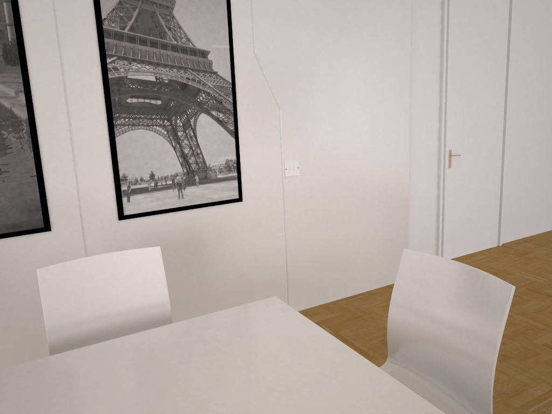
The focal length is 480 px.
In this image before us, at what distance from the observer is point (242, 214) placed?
10.3ft

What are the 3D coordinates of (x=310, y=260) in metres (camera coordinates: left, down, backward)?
(-0.25, 0.46, -3.47)

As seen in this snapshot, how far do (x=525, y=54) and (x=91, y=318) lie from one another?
4.44 meters

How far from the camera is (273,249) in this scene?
3.30m

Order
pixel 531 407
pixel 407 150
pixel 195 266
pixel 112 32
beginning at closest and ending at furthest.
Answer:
pixel 531 407 < pixel 112 32 < pixel 195 266 < pixel 407 150

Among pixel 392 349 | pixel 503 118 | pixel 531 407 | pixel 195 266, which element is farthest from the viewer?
pixel 503 118

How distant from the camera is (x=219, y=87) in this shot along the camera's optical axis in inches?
115

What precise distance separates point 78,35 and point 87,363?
175cm

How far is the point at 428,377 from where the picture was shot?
1771mm

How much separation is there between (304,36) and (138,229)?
1639 mm

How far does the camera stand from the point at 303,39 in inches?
124

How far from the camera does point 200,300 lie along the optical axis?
3.09m

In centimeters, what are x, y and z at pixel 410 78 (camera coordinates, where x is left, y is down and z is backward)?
(-109, -96, -387)

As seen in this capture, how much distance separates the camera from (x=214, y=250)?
121 inches

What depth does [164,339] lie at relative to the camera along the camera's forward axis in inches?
65.2

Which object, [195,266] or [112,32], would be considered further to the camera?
[195,266]

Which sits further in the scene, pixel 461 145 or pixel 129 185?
pixel 461 145

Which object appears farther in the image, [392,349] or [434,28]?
[434,28]

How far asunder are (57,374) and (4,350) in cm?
139

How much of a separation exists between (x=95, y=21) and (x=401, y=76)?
7.20ft

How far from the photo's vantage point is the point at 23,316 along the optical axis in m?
2.59

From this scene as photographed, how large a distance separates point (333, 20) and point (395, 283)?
2069 mm

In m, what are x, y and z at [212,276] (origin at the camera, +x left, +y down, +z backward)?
(0.41, 0.51, -3.10)
